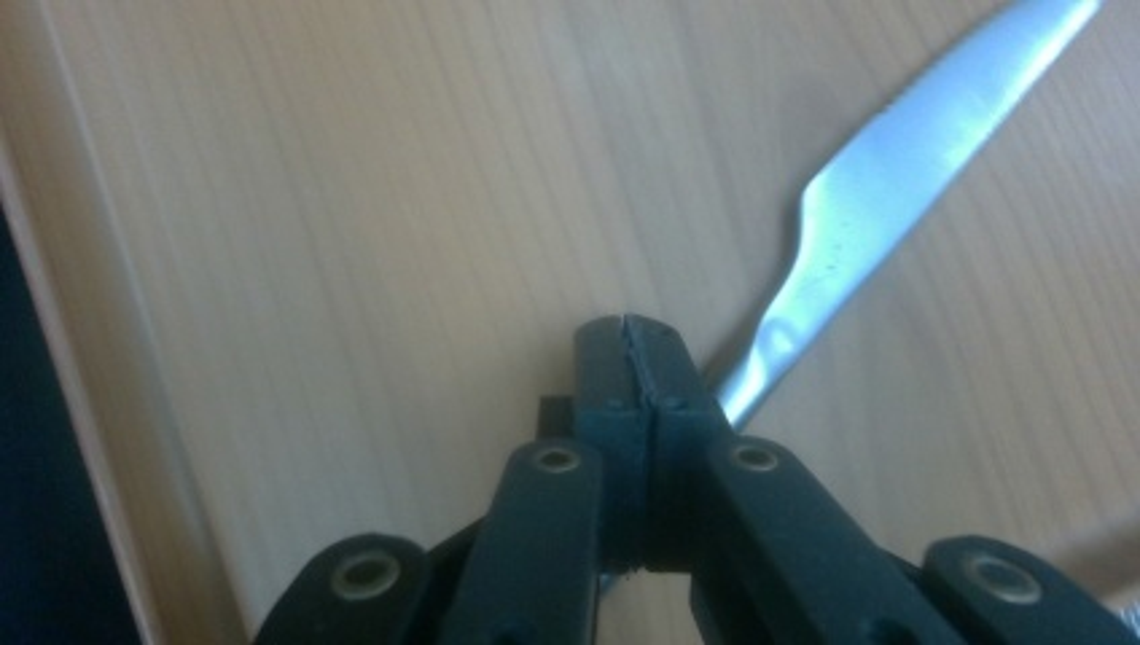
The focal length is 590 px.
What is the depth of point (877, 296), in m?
0.125
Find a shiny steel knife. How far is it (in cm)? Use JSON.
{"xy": [912, 173], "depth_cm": 12.7}
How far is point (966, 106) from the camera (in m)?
0.128
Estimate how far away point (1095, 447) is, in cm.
12.9
